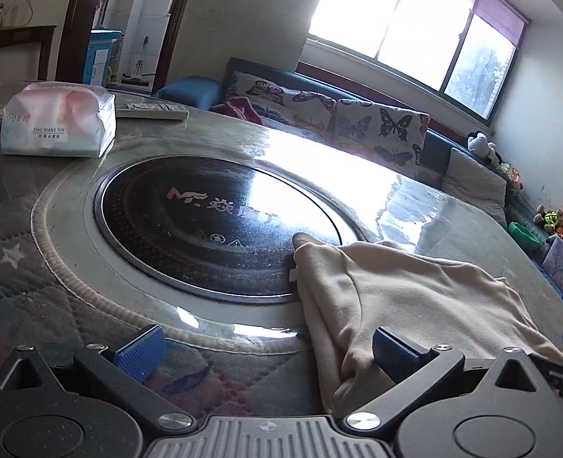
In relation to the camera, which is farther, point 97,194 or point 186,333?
point 97,194

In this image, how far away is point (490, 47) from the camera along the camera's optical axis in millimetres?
2325

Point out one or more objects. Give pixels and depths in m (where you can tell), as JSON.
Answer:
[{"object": "remote control", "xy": [152, 110], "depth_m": 0.437}, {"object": "tissue pack", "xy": [58, 124], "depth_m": 0.251}, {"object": "black glass hob", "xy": [207, 222]}]

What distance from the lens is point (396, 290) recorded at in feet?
0.735

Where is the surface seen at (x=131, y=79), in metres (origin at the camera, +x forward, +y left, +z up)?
(3.544, 1.904, 1.961)

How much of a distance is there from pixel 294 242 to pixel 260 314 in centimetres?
8.2

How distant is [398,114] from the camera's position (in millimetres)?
1810

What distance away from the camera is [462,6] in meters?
2.136

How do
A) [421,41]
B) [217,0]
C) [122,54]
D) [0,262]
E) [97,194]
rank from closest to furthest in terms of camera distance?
1. [0,262]
2. [97,194]
3. [217,0]
4. [421,41]
5. [122,54]

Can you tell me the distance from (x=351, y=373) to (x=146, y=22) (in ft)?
15.039

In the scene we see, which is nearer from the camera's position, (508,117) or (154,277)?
(154,277)

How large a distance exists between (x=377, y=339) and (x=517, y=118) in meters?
3.308

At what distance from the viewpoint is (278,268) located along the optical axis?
0.808 ft

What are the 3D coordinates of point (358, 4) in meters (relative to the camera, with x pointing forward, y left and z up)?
(2.224, -0.668, 1.927)

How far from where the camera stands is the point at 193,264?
0.719ft

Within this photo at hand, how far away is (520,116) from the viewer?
7.543 ft

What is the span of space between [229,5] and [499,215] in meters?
2.238

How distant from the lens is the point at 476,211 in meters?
0.657
